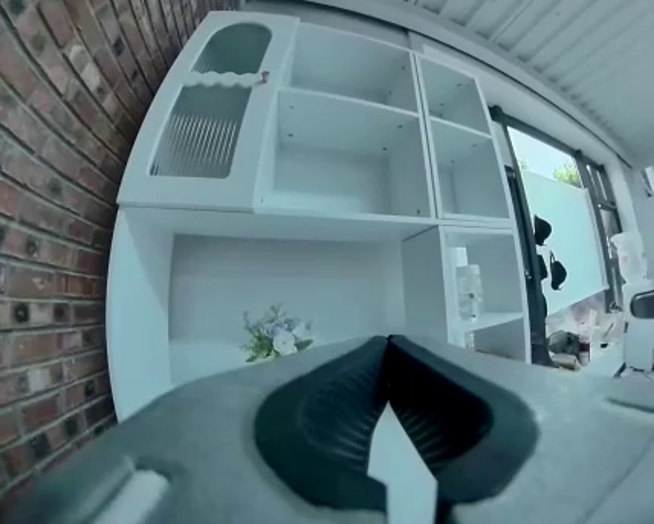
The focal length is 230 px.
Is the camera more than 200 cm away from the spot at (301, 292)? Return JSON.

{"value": false}

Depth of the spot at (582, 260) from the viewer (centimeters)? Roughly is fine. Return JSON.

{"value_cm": 145}

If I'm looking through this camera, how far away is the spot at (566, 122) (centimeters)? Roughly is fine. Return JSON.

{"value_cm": 127}

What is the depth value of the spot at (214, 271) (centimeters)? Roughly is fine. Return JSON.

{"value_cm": 71}

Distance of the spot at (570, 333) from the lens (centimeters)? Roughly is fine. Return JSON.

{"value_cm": 109}

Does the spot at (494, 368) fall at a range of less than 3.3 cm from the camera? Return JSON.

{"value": false}

